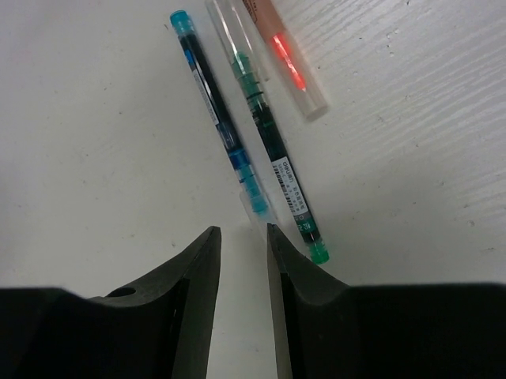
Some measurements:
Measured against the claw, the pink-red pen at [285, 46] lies right.
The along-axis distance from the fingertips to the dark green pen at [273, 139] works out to 4 centimeters.
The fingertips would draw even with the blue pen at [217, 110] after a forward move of 5 centimeters.
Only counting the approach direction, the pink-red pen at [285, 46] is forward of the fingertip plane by 6 centimeters.
